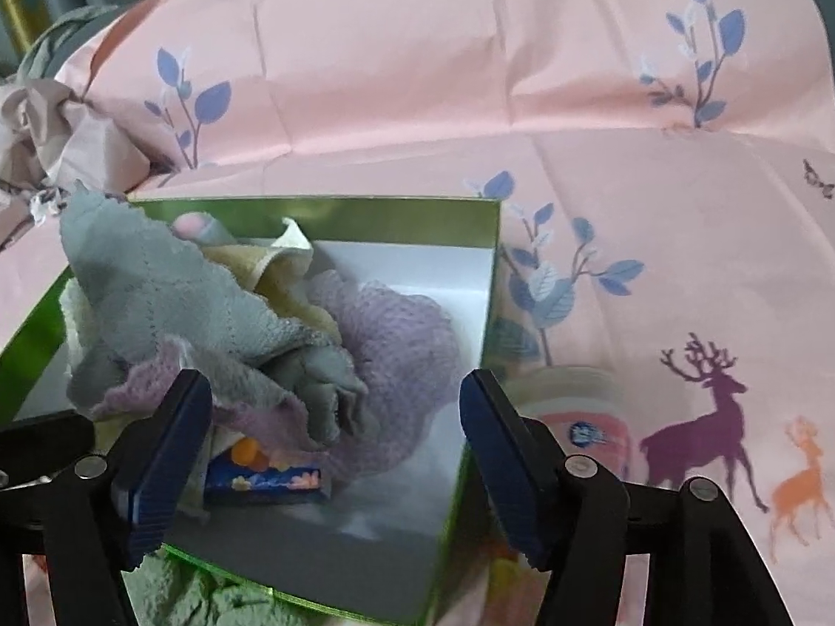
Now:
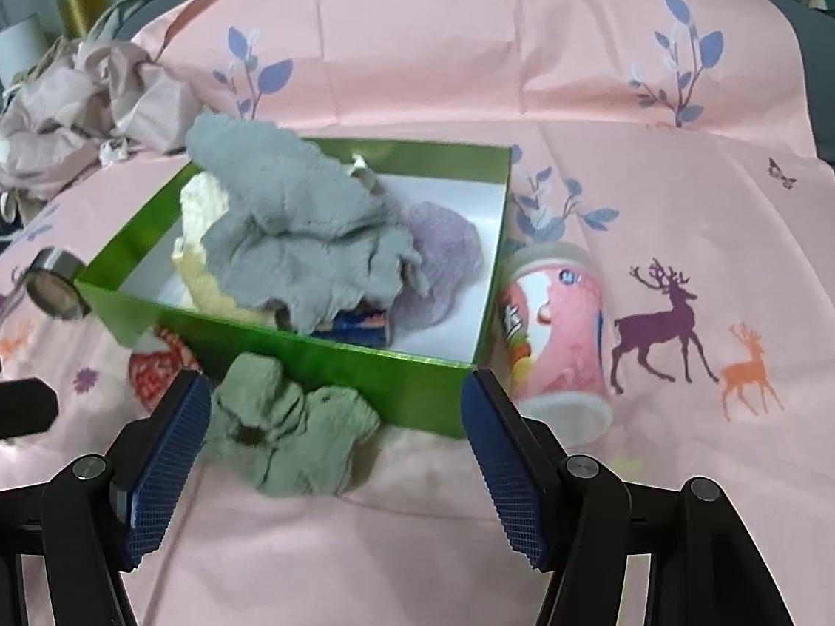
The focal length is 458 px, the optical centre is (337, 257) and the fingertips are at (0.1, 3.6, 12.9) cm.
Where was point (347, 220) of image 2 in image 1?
[251, 354]
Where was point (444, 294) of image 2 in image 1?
[405, 428]
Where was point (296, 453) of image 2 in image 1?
out of view
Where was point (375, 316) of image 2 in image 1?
[305, 475]
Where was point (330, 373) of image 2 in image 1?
[237, 576]
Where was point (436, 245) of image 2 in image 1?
[391, 362]
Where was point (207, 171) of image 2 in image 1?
[77, 280]
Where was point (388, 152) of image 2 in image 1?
[332, 210]
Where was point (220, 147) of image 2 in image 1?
[89, 246]
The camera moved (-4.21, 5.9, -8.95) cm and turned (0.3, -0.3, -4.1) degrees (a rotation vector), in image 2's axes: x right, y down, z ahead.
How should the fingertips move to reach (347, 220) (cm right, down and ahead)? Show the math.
In image 1: (251, 354)
Lens distortion: small
Corrected for the turn = (251, 354) rotated by (-0.3, 0.3, 4.1) degrees = (247, 350)
Disparity in y = 350 − 220 = 130 px
Pixels from centre = 350 − 257 = 93 px
Depth = (focal length × move down − pixels from centre × move ahead) ÷ disparity = (458 × 5.9 − 93 × (-8.95)) ÷ 130 = (2702.2 − (-832.35)) ÷ 130 = 3534.55 ÷ 130 = 27.2 cm
Right of the camera = (x − centre x) × depth ÷ focal length = (347 − 337) × 27.2 ÷ 458 = 0.6 cm
Down from the camera = (y − centre y) × depth ÷ focal length = (220 − 257) × 27.2 ÷ 458 = -2.2 cm
From the fingertips = (right, down, depth) − fingertips = (0.6, -2.2, 27.2) − (0.1, 3.6, 12.9) = (0.5, -5.8, 14.3) cm
Would the fingertips close on that exact spot? no
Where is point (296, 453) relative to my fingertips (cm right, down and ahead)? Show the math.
In image 1: out of view, so can't triangulate
Estimated depth ≈ 20.8 cm
Right of the camera ≈ -2.0 cm
Down from the camera ≈ 9.6 cm
From the fingertips = (right, down, depth) − fingertips = (-2.0, 9.6, 20.8) − (0.1, 3.6, 12.9) = (-2.1, 6.0, 7.9) cm
Would the fingertips close on that exact spot? no
